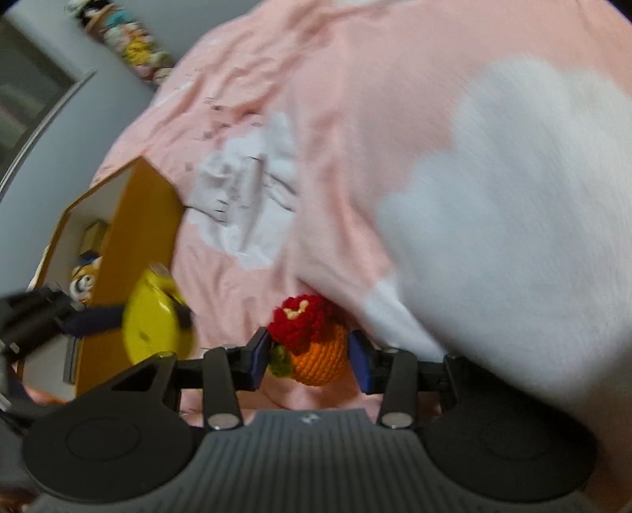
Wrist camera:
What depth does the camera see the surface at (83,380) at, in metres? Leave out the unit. 0.178
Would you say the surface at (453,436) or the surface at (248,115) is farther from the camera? surface at (248,115)
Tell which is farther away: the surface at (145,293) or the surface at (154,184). surface at (154,184)
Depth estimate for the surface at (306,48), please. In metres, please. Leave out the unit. 0.354
